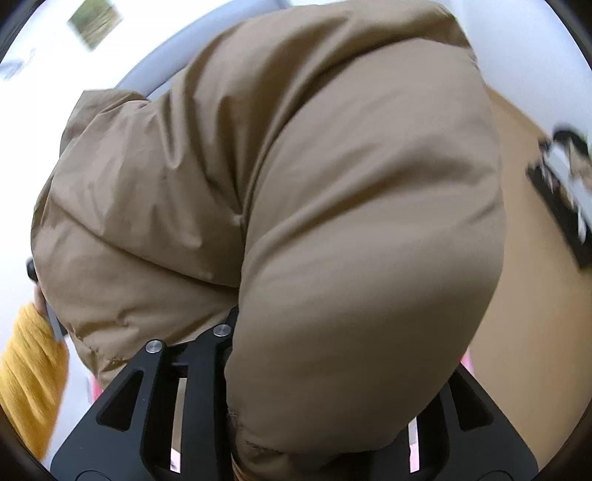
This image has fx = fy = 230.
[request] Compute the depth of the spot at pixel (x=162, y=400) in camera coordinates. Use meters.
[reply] Roughly 0.048 meters
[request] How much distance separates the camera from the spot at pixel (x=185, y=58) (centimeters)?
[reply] Roughly 112.6 centimeters
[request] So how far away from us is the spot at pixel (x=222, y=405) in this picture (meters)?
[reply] Roughly 0.049 meters
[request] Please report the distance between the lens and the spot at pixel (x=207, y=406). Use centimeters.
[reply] Roughly 4.5 centimeters
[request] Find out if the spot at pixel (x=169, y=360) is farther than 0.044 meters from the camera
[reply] Yes
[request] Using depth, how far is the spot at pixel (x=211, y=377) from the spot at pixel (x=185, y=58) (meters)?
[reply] Roughly 1.855 meters
